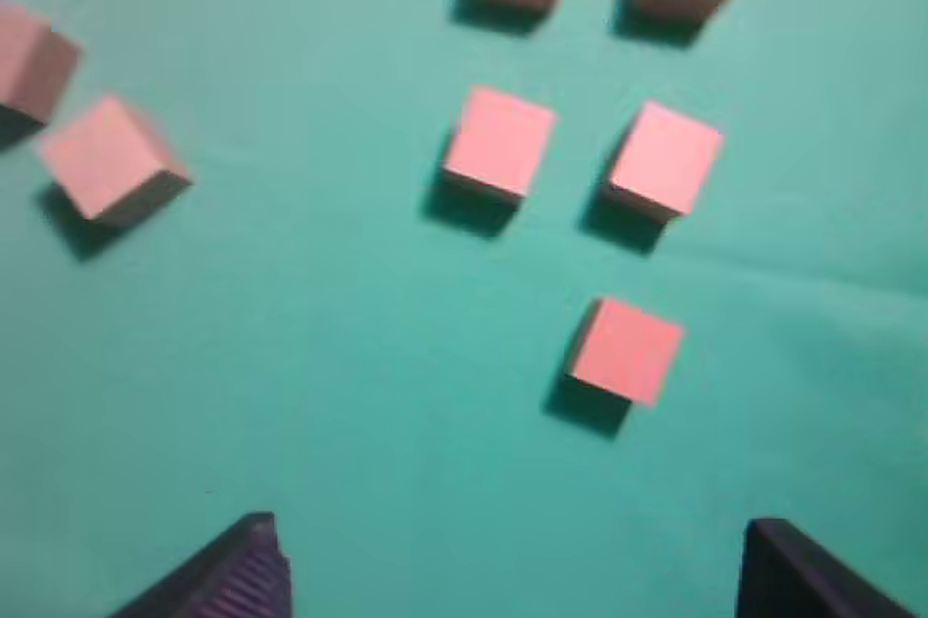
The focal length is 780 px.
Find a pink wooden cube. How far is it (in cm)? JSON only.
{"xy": [497, 152], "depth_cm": 27.1}
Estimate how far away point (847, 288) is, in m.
0.309
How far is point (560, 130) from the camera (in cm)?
30.0
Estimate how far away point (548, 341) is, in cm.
30.1
